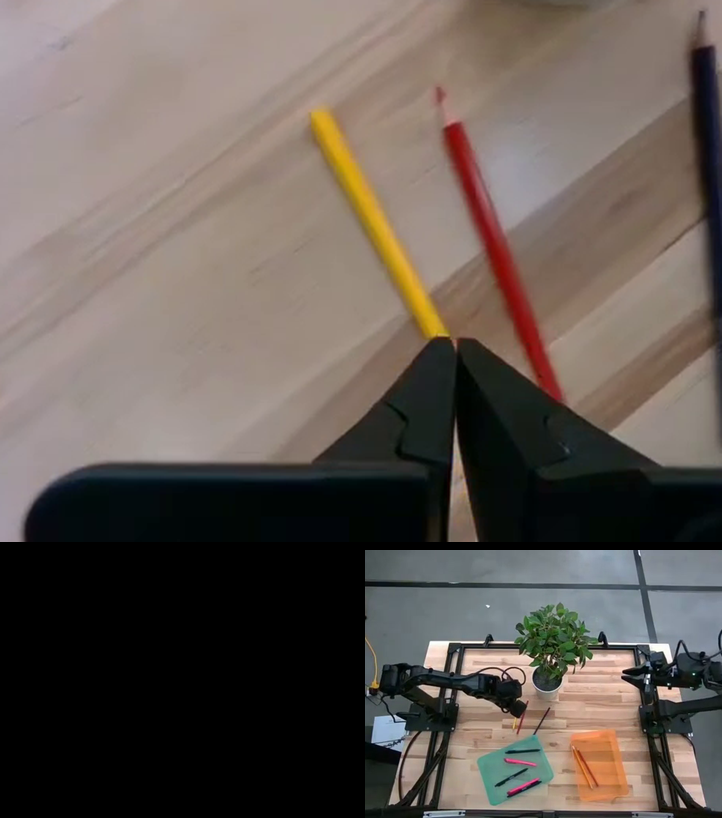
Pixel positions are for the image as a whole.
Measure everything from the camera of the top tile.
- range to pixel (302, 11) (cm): 17.3
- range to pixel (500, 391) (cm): 7.7
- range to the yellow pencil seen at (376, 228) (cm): 17.8
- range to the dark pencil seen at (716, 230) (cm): 18.5
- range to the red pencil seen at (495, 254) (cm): 18.2
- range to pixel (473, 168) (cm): 17.9
